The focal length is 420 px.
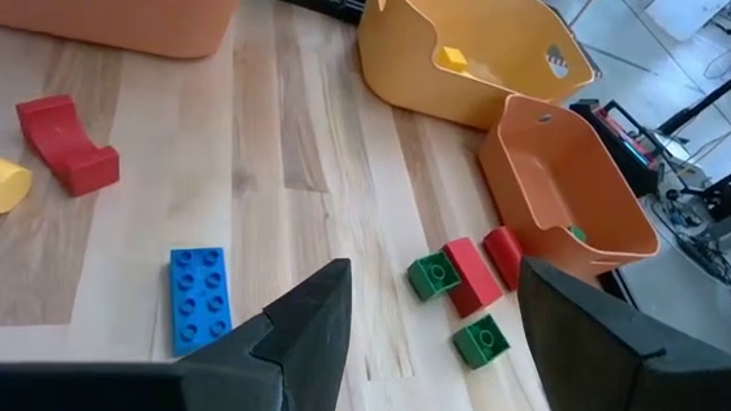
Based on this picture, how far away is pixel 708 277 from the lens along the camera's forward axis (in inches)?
92.57

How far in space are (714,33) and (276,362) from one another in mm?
6481

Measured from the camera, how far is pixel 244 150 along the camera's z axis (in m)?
0.372

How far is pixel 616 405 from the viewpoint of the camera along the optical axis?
2.41 inches

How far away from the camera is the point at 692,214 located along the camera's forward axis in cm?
270.9

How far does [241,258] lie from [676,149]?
345.5 cm

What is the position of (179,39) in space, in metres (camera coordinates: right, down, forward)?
(-0.161, -0.144, 0.375)

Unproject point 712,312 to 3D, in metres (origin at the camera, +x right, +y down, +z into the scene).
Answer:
(1.893, 0.585, 2.157)

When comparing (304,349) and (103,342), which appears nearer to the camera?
(304,349)

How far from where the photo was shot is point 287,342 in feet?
0.220

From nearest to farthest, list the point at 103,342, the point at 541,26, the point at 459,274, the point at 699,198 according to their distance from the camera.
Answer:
the point at 103,342
the point at 459,274
the point at 541,26
the point at 699,198

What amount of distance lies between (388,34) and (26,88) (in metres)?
0.311

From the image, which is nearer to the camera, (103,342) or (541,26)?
(103,342)

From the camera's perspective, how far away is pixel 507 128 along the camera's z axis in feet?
1.631

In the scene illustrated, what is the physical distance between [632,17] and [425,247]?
5.708m

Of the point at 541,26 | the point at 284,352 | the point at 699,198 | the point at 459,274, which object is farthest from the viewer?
the point at 699,198

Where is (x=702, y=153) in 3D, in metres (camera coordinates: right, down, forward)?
(2.510, -0.388, 2.944)

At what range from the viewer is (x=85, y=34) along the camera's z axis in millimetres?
355

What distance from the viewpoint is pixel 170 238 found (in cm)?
30.1

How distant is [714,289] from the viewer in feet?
7.570

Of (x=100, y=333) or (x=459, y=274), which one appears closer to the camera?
(x=100, y=333)

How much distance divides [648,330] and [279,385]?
0.057 m

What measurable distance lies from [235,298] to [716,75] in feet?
19.225
